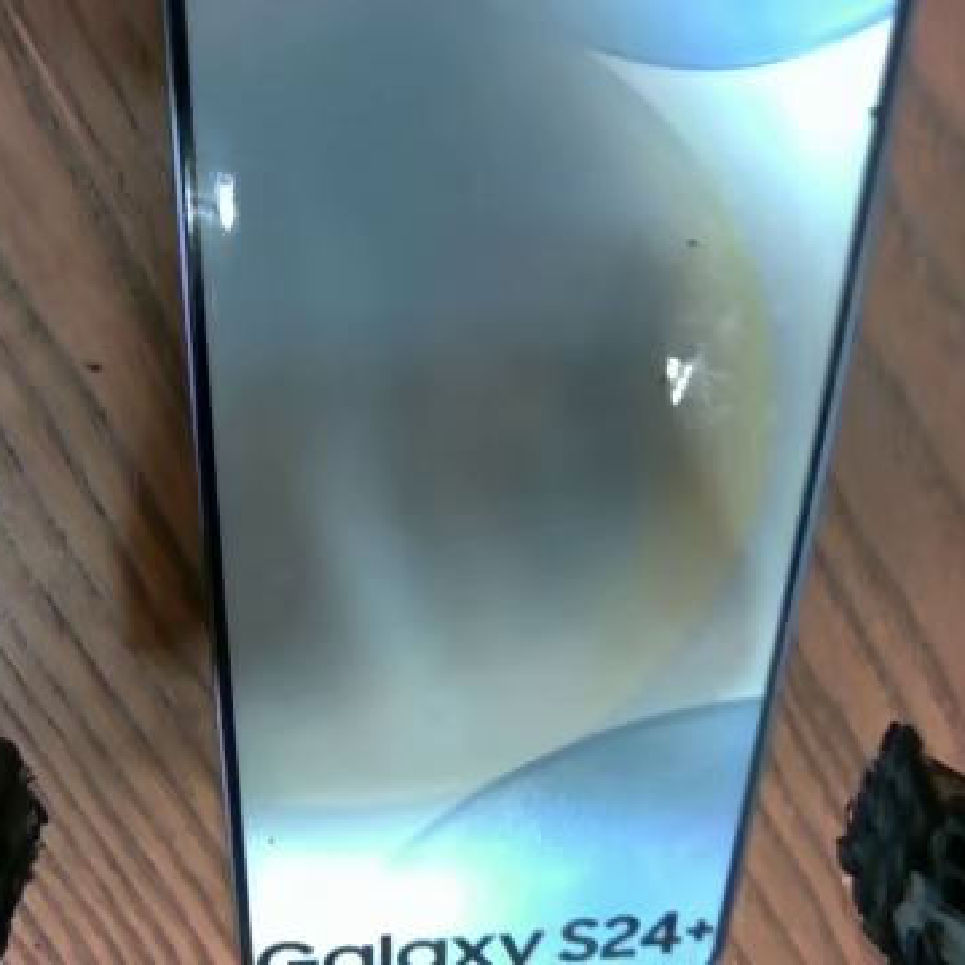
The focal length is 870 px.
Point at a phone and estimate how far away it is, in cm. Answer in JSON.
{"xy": [524, 199], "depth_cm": 9.1}
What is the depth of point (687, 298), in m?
0.10
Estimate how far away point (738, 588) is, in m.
0.11
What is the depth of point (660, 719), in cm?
11.8
